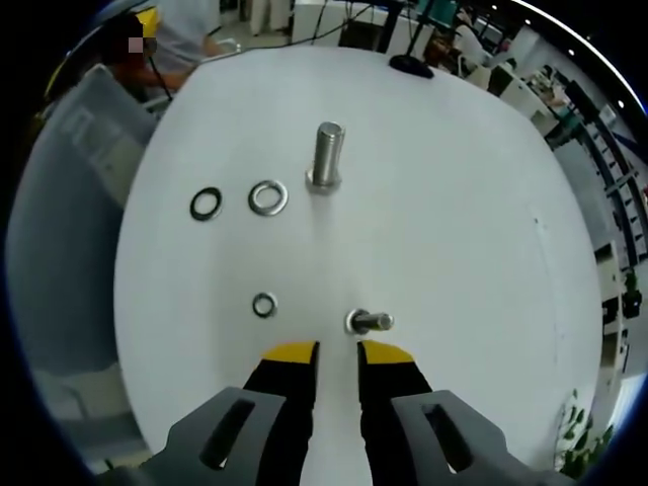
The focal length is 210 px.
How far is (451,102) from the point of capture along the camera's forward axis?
30.2cm

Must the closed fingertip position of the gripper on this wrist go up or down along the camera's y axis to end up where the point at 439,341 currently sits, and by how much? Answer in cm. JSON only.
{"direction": "down", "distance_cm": 2.0}

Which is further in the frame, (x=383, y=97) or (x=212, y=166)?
(x=383, y=97)

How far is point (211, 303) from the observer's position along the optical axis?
0.144m

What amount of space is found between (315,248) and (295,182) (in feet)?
0.215

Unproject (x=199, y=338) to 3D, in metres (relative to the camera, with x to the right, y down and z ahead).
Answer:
(-0.101, 0.070, 0.134)

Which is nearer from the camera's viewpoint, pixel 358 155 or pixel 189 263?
pixel 189 263

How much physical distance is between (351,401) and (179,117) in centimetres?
38.7

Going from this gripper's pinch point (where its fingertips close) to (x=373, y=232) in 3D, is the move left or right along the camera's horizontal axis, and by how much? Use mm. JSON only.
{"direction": "right", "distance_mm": 32}

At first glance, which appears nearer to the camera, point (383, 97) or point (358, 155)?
point (358, 155)

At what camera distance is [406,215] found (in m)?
0.192

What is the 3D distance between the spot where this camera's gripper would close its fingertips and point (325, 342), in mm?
25

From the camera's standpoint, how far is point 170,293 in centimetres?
14.1

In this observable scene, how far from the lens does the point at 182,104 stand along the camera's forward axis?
217 mm

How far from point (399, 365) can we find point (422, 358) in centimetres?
9.8

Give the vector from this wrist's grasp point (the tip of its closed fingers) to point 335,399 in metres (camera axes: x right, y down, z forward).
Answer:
(0.000, 0.052, 0.008)

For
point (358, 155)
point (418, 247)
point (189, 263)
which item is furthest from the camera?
point (358, 155)

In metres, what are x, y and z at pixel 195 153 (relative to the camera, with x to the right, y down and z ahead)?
(-0.149, -0.105, 0.187)

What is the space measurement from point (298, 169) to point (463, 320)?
0.212 metres

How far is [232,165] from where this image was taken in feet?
0.612

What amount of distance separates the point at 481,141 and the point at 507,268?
0.230m

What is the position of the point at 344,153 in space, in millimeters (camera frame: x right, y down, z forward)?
(14, -98, 207)

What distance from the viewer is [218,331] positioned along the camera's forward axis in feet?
0.454

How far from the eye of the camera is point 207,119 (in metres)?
0.207

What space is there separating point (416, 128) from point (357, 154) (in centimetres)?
11.6

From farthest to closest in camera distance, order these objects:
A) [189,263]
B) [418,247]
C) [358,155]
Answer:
[358,155], [418,247], [189,263]

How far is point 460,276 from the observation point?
18.0 centimetres
